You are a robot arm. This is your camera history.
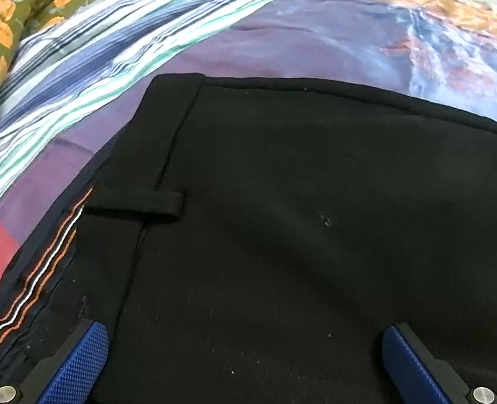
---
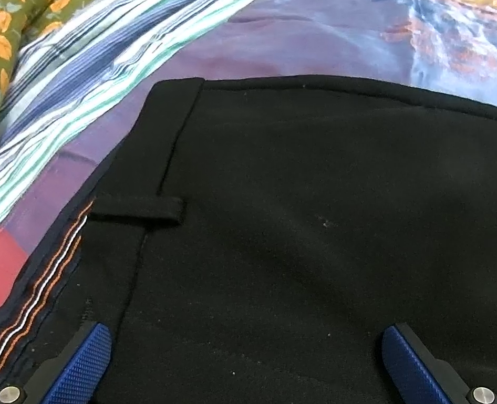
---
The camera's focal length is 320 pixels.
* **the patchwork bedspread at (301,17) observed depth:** 0.303 meters
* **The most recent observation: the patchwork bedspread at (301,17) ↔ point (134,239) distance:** 0.292 meters
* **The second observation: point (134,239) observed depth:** 0.134 meters
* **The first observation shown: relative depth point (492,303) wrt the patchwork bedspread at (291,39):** -0.195 meters
